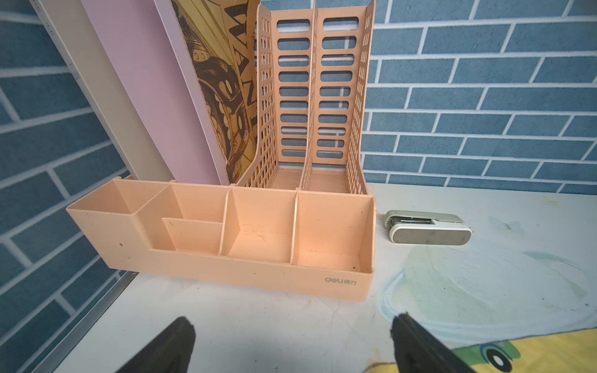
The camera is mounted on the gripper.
Operator: Any idea how wide the small grey stapler is? I need it in inches. Return JSON.
Robot: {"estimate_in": 1.9}
Operator: distance from camera to the small grey stapler? I need it in inches. Return JSON.
Robot: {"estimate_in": 11.5}
